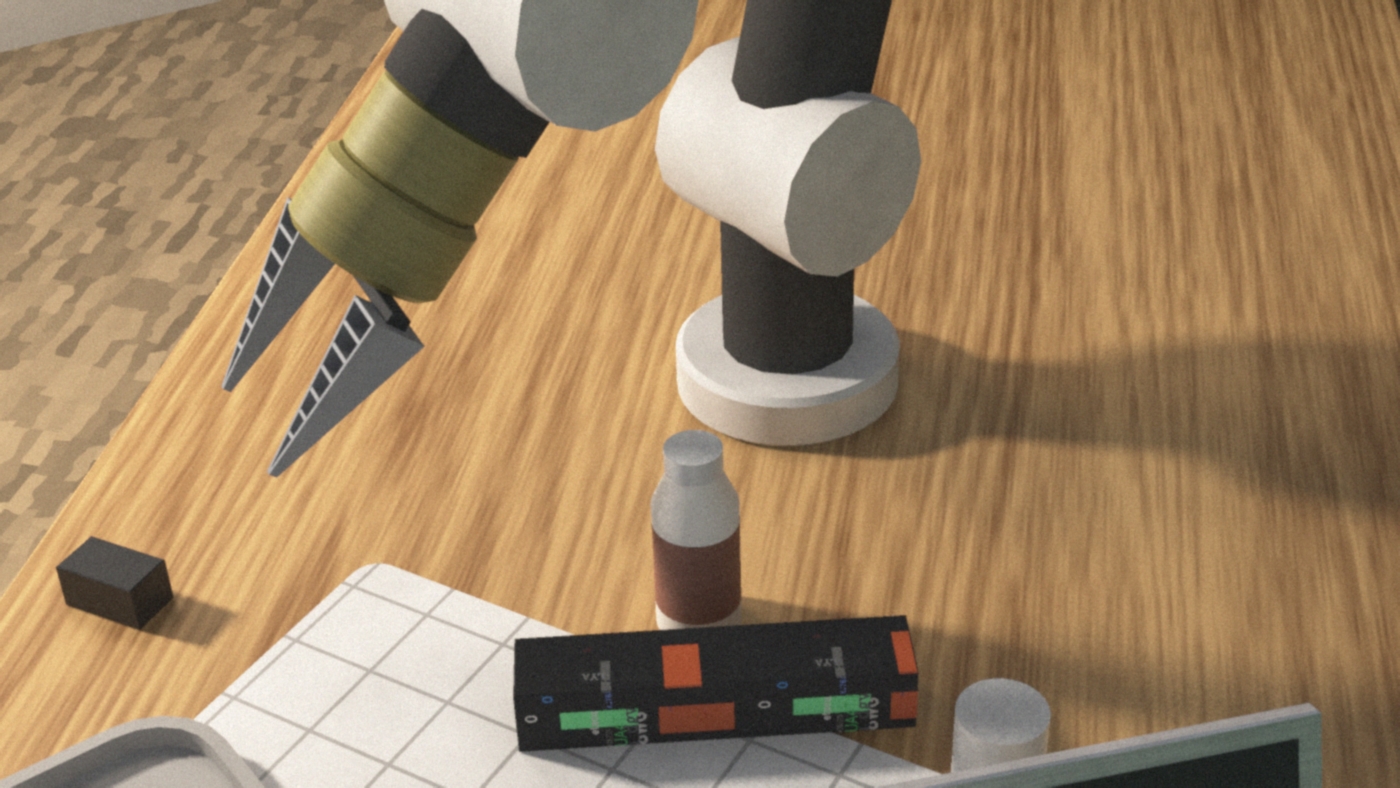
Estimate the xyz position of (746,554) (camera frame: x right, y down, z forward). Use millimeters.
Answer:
(26, 89, 1100)

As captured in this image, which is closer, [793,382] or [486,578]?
[486,578]

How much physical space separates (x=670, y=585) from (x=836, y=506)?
14.9 cm

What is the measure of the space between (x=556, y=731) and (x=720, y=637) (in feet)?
0.303

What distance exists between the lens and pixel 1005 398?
121.5 cm

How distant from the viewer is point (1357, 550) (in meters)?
1.089

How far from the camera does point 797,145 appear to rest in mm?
1072

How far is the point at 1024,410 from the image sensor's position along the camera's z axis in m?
1.205

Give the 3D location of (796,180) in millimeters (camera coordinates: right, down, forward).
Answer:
(52, -115, 1071)

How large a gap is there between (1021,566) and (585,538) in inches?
9.50

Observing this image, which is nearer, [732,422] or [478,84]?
[478,84]

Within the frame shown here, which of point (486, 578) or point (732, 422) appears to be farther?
point (732, 422)

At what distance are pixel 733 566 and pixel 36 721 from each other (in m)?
0.361

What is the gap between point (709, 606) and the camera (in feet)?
3.364

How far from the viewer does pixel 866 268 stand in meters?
1.343

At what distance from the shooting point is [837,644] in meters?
0.979

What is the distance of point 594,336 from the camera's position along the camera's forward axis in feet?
4.213
